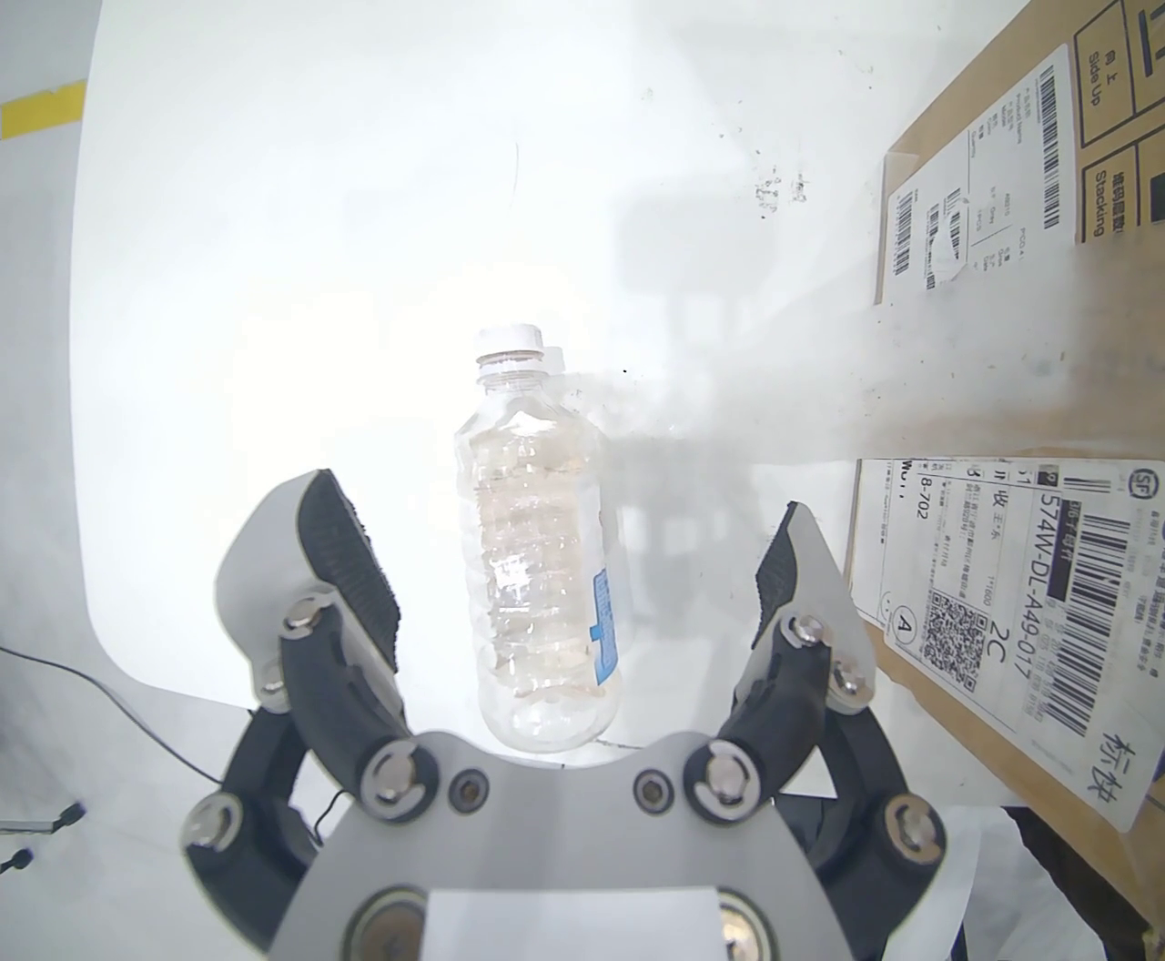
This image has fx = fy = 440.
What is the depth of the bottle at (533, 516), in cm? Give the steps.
Actual size ≈ 17.7 cm
Endpoints: (517, 325), (553, 751)
Apparent size = √((553 − 517)² + (751 − 325)²) = 428 px
Distance = focal length × actual size ÷ apparent size = 440 × 17.7 ÷ 428 = 18.2 cm
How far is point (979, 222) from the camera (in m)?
0.130
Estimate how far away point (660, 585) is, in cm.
23.1
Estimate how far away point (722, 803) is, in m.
0.055
